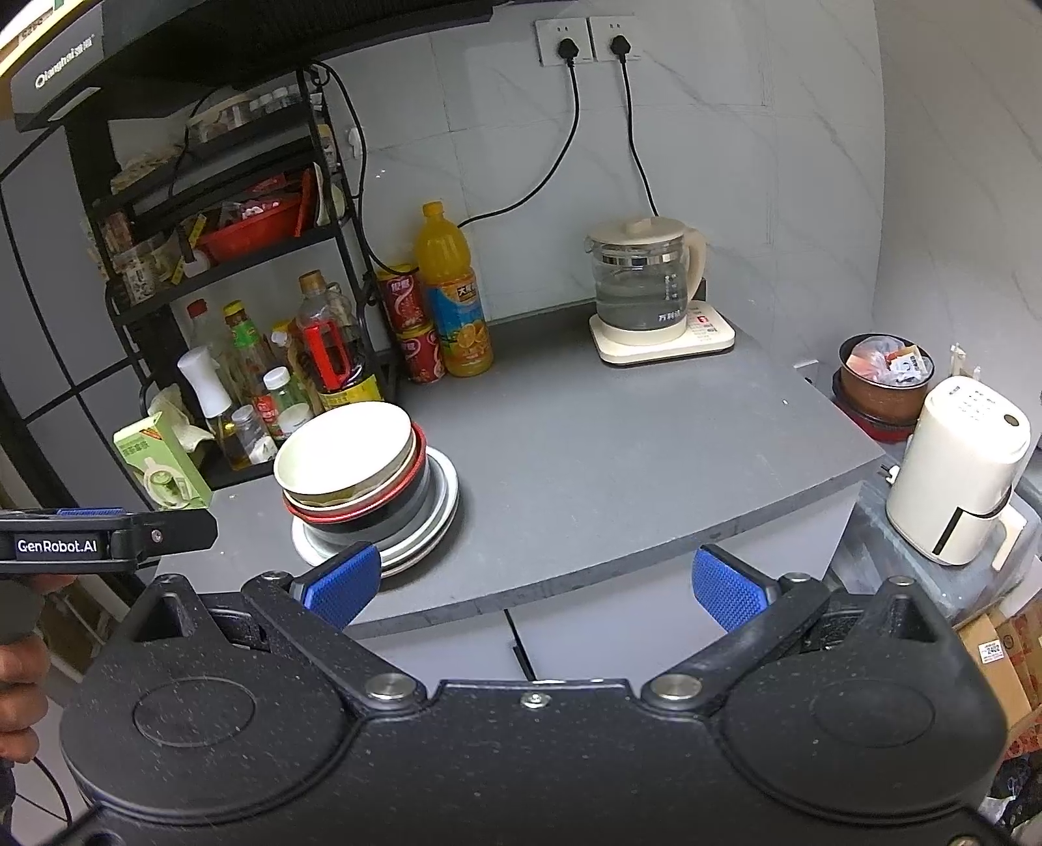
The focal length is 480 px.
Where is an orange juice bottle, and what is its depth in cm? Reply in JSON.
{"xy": [443, 254], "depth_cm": 65.0}
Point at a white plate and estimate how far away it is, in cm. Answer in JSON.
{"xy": [392, 559], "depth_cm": 45.1}
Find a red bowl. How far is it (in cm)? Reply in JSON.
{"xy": [269, 227], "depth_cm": 51.5}
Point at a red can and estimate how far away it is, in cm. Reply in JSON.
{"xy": [421, 347], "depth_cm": 74.1}
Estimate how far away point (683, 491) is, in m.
0.505
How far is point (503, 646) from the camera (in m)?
0.516
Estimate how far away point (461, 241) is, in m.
0.660
